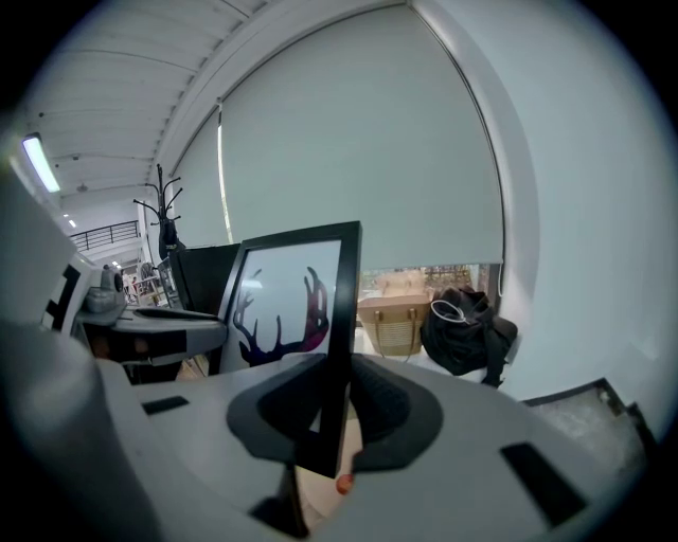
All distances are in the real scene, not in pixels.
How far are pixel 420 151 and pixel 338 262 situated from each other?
71.2 centimetres

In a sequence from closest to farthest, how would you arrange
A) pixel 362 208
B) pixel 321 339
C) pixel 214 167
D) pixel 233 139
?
pixel 321 339
pixel 362 208
pixel 233 139
pixel 214 167

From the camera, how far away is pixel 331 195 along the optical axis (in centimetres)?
72.6

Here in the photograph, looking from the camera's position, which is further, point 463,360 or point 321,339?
point 463,360

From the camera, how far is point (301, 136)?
0.687 metres

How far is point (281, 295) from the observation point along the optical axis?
5.41 inches

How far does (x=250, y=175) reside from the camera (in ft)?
2.889

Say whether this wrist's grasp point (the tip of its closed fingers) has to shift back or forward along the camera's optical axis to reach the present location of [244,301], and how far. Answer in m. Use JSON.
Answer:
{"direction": "forward", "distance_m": 0.040}

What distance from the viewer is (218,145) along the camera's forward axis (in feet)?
3.086

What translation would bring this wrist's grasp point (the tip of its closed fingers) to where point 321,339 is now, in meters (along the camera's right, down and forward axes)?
(-0.008, -0.002, 0.011)

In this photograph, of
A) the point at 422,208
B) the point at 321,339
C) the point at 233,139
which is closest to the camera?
the point at 321,339

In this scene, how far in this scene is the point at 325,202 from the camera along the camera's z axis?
2.448 ft

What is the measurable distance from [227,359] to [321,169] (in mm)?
827

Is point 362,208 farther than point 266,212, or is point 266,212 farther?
point 266,212

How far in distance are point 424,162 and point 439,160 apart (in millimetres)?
62

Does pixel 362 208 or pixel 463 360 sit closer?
pixel 463 360

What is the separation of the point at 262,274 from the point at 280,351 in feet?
0.246

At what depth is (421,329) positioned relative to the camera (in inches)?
23.51

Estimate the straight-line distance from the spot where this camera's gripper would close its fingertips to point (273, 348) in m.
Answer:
0.056

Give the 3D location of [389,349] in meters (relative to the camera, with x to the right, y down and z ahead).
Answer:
(0.222, 0.351, 0.670)

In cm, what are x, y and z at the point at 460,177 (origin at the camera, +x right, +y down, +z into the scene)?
(48.0, -38.3, 49.6)

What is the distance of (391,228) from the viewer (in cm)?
66.4

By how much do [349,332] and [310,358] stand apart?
33mm

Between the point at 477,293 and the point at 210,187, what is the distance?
2008 mm

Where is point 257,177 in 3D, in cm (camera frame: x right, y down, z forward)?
(-52.2, -60.6, 86.1)

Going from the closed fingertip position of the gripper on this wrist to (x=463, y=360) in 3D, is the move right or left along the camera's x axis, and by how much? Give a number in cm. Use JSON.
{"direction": "right", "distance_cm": 44.7}

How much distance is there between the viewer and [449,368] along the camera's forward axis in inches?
19.95
